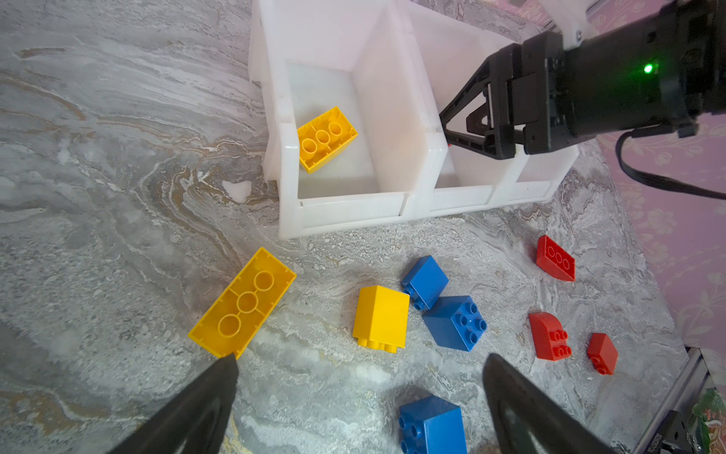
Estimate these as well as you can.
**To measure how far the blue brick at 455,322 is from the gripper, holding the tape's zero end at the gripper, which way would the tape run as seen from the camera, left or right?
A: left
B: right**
B: right

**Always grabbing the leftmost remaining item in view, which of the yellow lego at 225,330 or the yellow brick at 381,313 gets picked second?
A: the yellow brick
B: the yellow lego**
A: the yellow brick

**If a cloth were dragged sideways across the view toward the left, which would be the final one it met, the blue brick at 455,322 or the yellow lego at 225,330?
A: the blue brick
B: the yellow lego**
B: the yellow lego

